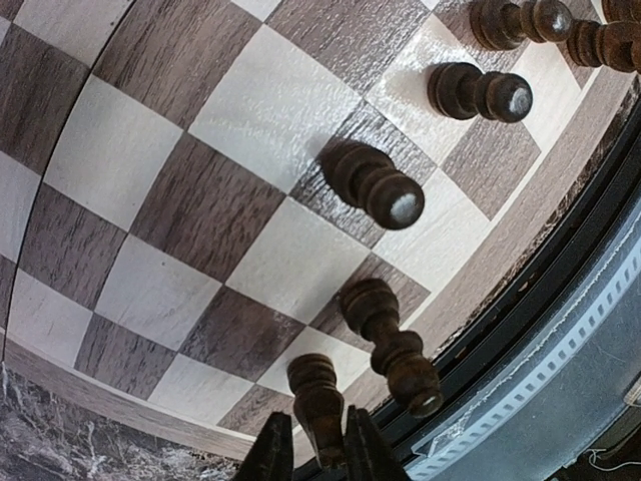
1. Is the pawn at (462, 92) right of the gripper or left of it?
Right.
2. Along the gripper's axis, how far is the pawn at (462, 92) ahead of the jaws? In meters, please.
Roughly 0.016 m.
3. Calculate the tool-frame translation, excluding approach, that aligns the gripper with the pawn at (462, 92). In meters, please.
0.033 m right, then 0.090 m up.
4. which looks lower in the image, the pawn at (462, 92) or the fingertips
The fingertips.
